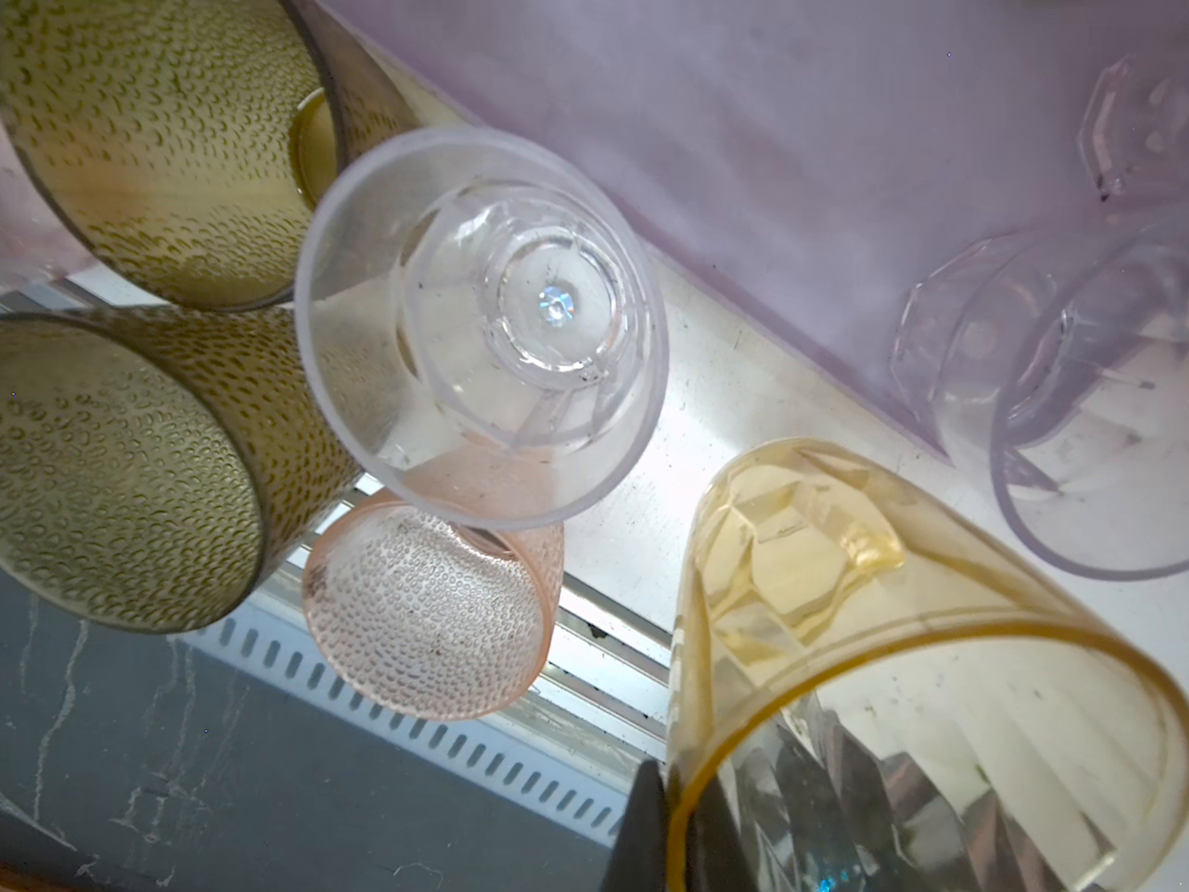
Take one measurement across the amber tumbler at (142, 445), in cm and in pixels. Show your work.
Physical size ≈ 7.8 cm
Edge pixels: (138, 309), (148, 631)
Size in pixels = sqrt((148 - 138)^2 + (631 - 309)^2) = 322 px
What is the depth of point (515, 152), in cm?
10.6
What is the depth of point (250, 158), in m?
0.17
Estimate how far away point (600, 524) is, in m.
0.24
